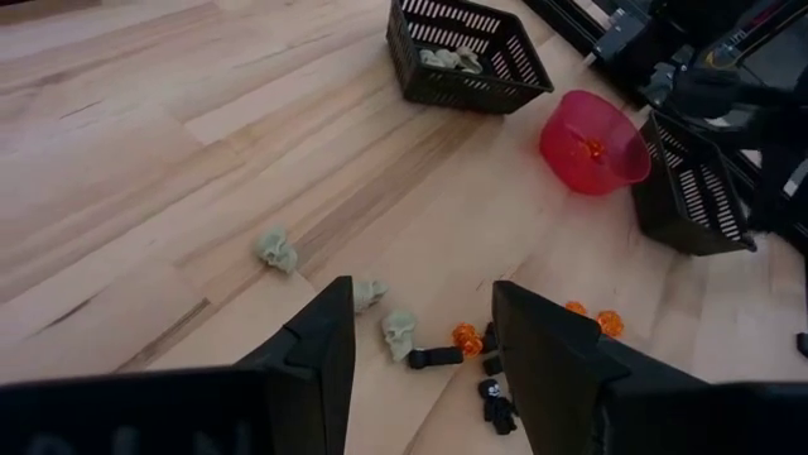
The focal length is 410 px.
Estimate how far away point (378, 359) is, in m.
0.261
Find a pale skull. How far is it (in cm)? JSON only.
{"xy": [399, 322], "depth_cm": 26.1}
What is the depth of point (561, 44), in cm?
57.9
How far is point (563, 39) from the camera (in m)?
0.591
